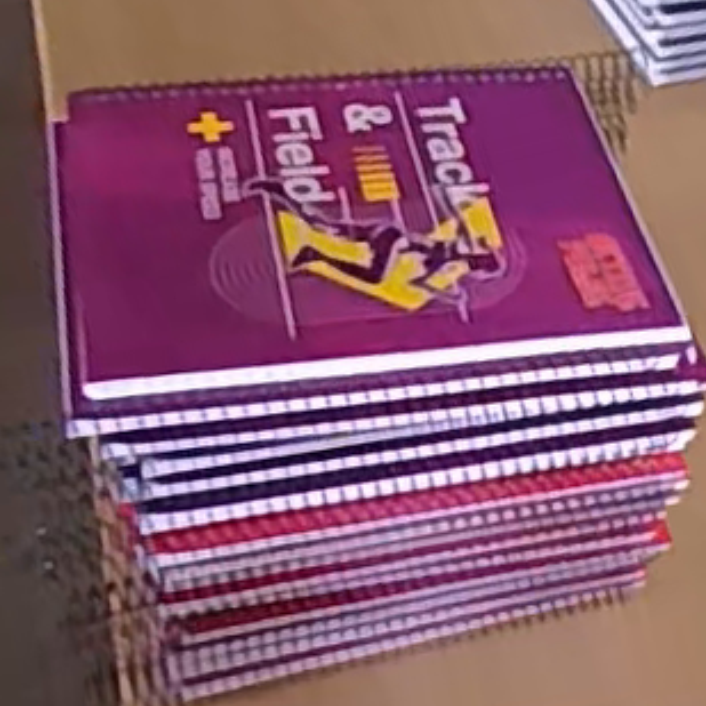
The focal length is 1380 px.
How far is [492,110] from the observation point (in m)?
0.554

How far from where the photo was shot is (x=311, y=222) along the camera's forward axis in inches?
19.82

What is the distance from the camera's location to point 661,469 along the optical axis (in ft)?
1.741

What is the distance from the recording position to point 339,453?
0.483 m

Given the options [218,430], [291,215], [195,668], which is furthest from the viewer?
[195,668]

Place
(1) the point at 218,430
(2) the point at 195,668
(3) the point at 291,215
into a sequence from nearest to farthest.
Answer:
(1) the point at 218,430 → (3) the point at 291,215 → (2) the point at 195,668

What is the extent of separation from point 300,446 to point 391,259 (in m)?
0.074

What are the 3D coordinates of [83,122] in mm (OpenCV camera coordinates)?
(-103, -89, 538)

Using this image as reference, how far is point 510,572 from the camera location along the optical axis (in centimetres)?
57.1

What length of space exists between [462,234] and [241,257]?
80mm

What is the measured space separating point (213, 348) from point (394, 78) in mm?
161

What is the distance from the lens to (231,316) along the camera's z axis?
46.8cm

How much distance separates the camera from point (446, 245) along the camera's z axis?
497 mm

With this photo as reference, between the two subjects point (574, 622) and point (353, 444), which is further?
point (574, 622)

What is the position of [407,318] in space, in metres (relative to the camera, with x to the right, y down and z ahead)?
(0.019, -0.012, 0.468)

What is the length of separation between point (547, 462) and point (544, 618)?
0.121 metres

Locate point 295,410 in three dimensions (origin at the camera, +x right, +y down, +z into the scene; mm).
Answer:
(-19, 19, 458)

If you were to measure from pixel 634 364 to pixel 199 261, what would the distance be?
15.6 centimetres

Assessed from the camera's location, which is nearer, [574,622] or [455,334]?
[455,334]

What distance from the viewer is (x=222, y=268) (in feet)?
1.592

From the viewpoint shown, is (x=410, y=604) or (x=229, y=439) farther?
(x=410, y=604)

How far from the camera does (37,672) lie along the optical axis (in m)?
1.746

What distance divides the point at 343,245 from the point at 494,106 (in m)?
0.107
